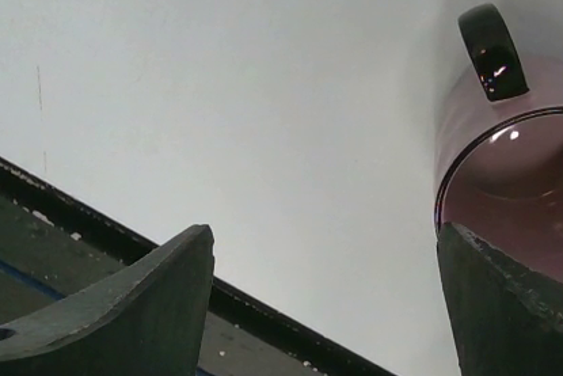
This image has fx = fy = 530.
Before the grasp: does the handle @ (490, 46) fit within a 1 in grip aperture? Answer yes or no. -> yes
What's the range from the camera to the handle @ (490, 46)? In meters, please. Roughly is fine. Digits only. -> 0.18
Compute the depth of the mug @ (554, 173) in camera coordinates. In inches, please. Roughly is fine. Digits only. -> 11
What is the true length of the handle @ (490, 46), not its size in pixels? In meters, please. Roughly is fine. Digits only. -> 0.03
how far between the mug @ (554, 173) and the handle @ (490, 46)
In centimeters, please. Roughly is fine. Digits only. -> 12
